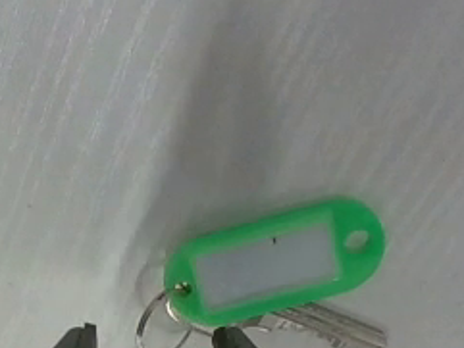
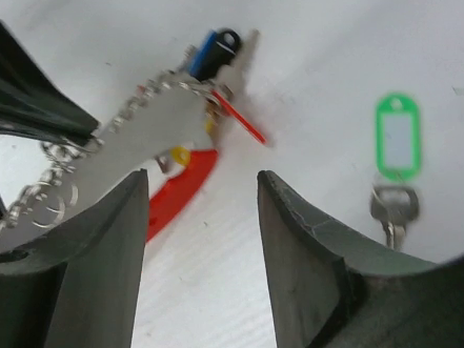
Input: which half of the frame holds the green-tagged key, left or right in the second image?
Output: right
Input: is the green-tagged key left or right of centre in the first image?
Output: right
